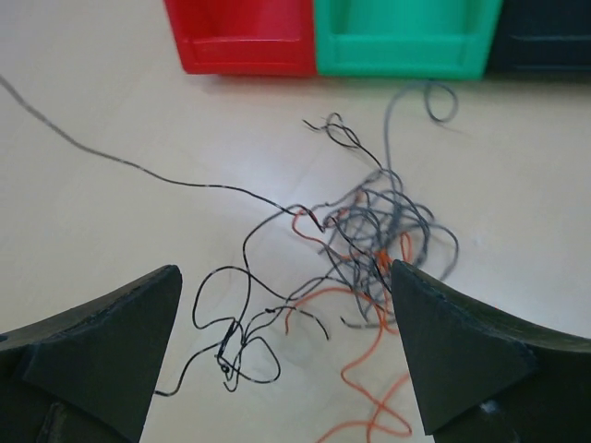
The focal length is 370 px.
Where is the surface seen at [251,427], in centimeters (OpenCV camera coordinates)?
(-3.4, 15.1, 26.9)

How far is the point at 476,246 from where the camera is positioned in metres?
0.260

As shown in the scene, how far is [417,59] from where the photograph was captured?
26.1 centimetres

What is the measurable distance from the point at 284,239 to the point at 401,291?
0.544ft

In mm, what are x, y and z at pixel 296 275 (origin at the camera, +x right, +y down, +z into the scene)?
(0, 40, 285)

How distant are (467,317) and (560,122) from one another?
254mm

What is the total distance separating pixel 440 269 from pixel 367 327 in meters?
0.067

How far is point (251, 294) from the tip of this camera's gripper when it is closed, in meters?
0.149

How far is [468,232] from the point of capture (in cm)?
26.3

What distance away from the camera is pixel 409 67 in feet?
0.871

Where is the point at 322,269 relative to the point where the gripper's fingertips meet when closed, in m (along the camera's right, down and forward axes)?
(0.025, 0.015, 0.132)

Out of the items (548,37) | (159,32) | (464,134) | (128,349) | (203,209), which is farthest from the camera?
(159,32)

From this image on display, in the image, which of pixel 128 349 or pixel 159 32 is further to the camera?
pixel 159 32

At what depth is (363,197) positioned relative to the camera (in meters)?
0.285

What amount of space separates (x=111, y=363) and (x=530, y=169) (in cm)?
28.5

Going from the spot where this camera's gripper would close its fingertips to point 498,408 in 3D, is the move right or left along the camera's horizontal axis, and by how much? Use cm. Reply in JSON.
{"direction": "right", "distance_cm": 4.4}

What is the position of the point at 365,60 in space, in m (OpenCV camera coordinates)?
(0.051, -0.122, 0.271)

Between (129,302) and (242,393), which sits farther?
(242,393)

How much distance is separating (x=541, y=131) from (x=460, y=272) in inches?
4.77

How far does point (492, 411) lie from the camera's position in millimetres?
72

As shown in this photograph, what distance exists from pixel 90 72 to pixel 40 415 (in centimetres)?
40.0

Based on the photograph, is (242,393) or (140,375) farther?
(242,393)

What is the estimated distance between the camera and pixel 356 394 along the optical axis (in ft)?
0.846

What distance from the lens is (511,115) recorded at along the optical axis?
27.3 centimetres

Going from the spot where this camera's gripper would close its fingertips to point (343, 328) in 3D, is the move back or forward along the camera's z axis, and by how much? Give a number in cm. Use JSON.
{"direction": "forward", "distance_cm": 12.0}

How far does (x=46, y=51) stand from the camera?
0.396 meters

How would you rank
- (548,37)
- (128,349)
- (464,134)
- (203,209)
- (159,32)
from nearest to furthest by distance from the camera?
(128,349) → (548,37) → (464,134) → (203,209) → (159,32)
